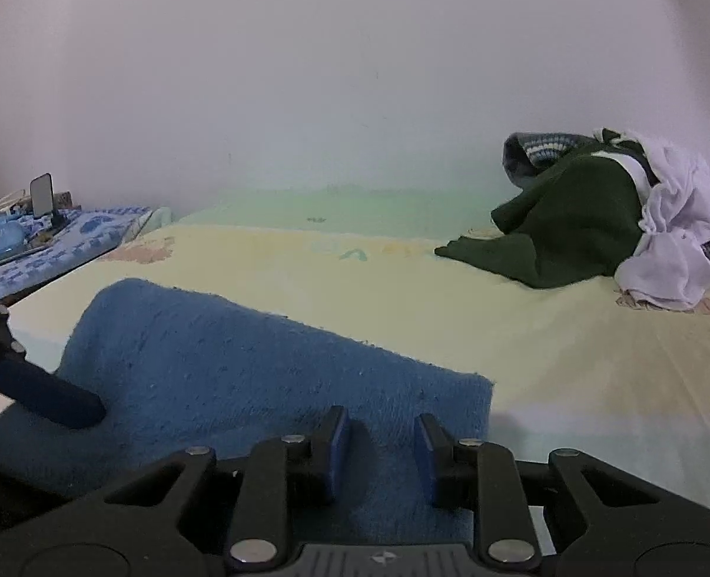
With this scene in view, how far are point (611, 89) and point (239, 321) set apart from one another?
2.191 feet

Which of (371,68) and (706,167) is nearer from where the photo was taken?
(706,167)

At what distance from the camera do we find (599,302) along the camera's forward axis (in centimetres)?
34.8

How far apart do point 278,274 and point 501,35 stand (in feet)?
1.677

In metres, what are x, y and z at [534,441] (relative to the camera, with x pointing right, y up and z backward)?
(0.092, -0.079, -0.203)

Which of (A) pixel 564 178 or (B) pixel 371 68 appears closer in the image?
(A) pixel 564 178

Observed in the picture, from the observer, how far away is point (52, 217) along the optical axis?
0.765 meters

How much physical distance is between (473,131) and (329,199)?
26.1 cm

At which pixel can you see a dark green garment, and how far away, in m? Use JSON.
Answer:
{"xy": [569, 217], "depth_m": 0.432}

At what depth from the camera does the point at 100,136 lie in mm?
907

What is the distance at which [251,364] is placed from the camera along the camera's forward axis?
15.1 cm

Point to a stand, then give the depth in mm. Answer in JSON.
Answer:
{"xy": [40, 194], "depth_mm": 725}

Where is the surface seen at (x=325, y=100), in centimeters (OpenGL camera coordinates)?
(-5.5, 32.7, -71.8)

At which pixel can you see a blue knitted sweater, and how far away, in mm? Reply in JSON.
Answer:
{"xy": [246, 358], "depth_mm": 154}

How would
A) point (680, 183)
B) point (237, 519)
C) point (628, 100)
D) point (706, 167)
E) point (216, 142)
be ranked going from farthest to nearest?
point (216, 142)
point (628, 100)
point (706, 167)
point (680, 183)
point (237, 519)

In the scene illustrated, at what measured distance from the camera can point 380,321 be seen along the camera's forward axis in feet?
1.094

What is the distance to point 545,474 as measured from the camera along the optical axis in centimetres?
8.2

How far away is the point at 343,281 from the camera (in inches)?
16.19

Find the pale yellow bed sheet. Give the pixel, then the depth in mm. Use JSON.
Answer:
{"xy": [563, 347], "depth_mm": 284}

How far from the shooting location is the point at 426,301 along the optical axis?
14.33 inches

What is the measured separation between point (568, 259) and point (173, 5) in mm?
890
